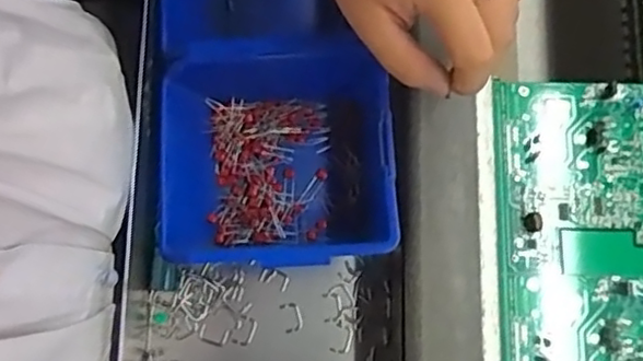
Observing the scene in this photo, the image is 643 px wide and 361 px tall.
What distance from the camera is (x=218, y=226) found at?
0.414 metres

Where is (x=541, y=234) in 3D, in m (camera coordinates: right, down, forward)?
(0.122, 0.030, 0.377)

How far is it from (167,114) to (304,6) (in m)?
0.125

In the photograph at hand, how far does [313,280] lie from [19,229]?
182 mm

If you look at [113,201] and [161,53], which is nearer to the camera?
[113,201]

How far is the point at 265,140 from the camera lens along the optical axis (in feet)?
1.401

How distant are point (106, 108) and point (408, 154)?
161 mm

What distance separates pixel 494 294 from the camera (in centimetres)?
36.5

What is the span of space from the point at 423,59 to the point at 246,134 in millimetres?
144

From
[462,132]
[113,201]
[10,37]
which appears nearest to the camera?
[10,37]

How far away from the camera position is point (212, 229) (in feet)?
1.349

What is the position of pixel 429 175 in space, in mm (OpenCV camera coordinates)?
(59, -3, 375)

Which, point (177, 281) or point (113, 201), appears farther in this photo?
point (177, 281)

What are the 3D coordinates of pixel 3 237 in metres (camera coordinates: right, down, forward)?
(-0.136, 0.025, 0.293)

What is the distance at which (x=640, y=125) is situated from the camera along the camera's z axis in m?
0.389

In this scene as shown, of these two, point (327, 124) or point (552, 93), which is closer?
point (552, 93)

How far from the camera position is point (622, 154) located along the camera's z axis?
0.385 m

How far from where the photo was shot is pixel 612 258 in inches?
14.76

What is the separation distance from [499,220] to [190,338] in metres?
0.196

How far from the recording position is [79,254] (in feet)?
1.090

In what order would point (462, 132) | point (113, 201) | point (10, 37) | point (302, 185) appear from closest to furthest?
point (10, 37) < point (113, 201) < point (462, 132) < point (302, 185)

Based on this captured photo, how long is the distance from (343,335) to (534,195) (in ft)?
0.456

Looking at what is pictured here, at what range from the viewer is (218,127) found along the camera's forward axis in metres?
0.425
